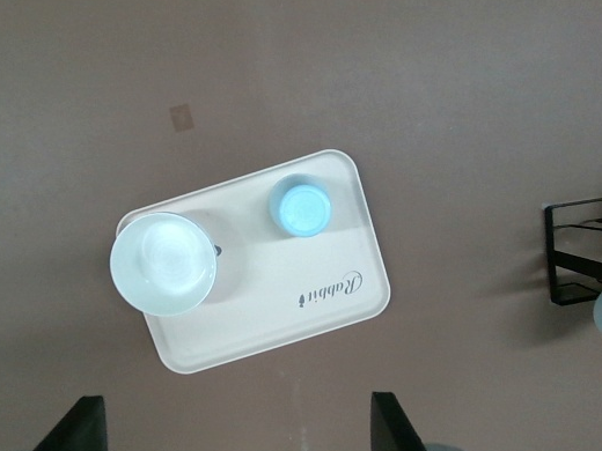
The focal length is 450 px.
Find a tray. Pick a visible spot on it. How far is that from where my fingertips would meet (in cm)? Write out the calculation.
Where the fingertips would meet: pixel (240, 402), depth ≈ 16.4 cm
Tray: pixel (284, 290), depth ≈ 57.3 cm
Ahead = object depth − fingertip depth = 57.3 − 16.4 = 40.9 cm
Right of the fingertips ≈ 3.0 cm
Down from the fingertips ≈ 1.2 cm
Distance = √(ahead² + right² + down²) = √(40.9² + 3.0² + 1.2²) = 41.0 cm
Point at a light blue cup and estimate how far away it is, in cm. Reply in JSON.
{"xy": [300, 204], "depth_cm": 47.4}
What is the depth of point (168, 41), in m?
0.53
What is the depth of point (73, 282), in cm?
56.6
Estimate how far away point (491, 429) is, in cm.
60.8
